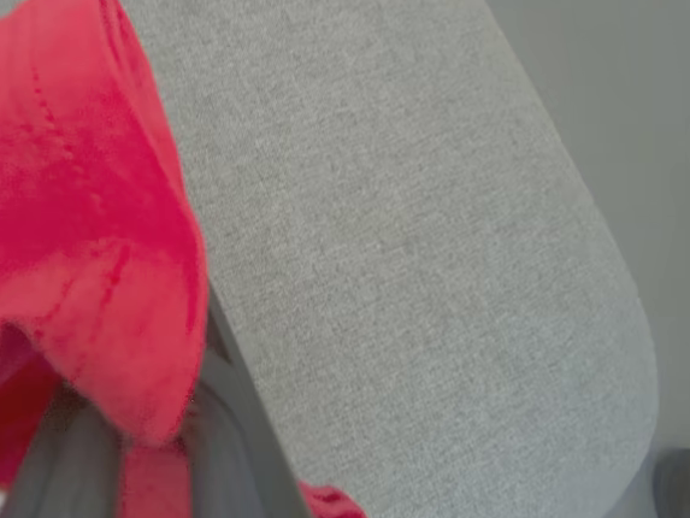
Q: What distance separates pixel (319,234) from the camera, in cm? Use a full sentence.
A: The z-distance from the camera to pixel (319,234) is 21 centimeters.
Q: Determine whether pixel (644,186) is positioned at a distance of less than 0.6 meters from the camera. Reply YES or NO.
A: NO
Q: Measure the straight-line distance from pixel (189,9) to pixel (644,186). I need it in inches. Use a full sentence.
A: Between pixel (189,9) and pixel (644,186), the distance is 25 inches.
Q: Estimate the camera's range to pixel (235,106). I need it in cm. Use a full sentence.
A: The distance between the lens and pixel (235,106) is 20 centimeters.
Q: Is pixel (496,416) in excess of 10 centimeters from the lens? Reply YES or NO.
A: YES
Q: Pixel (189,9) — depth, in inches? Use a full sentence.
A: In camera coordinates, pixel (189,9) has a depth of 8 inches.
